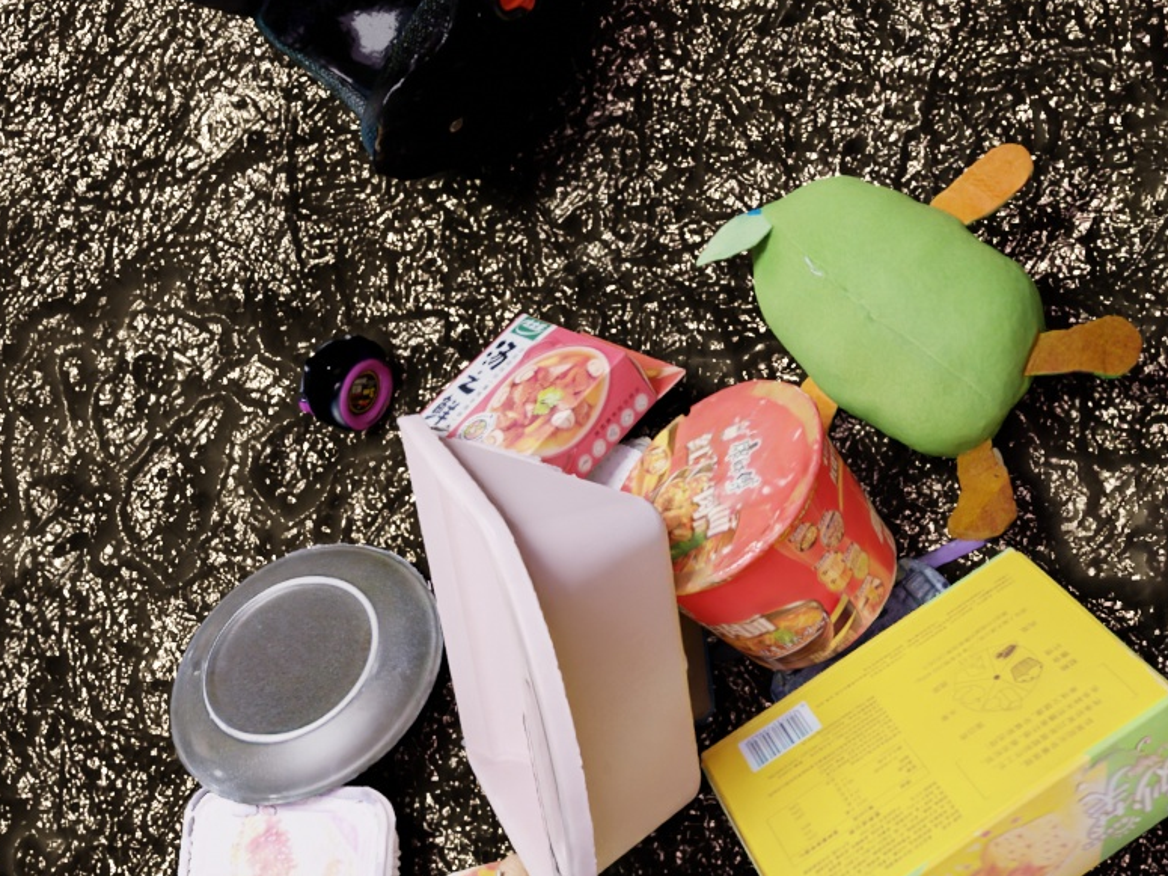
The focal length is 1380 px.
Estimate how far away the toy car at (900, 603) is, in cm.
78.6
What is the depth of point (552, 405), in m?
0.79
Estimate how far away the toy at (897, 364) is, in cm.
78.9
